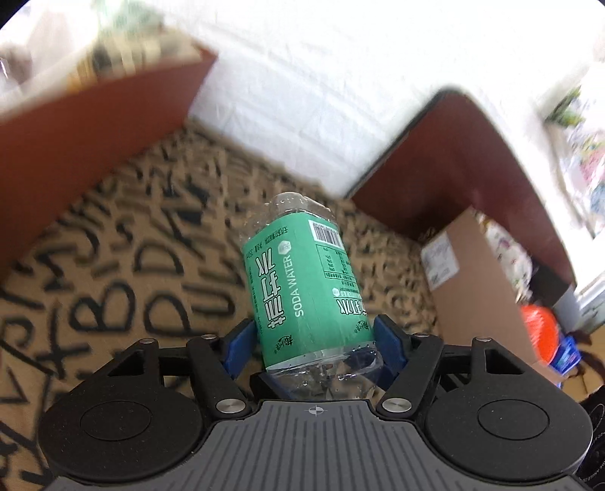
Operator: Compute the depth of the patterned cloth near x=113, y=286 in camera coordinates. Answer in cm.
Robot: 14.3 cm
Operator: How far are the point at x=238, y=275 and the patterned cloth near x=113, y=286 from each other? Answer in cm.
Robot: 9.6 cm
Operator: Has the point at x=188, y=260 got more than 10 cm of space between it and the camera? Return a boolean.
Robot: True
